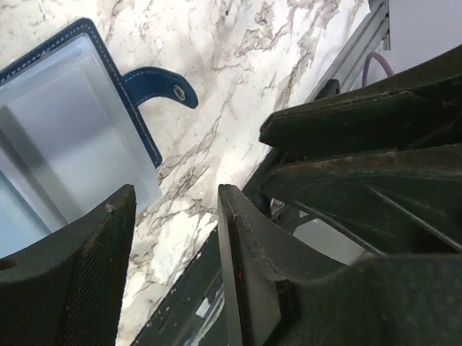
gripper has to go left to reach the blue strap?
yes

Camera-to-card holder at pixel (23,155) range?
17.6 cm

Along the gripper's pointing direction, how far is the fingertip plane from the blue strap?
10.3 cm

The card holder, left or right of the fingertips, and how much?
7.1 cm left

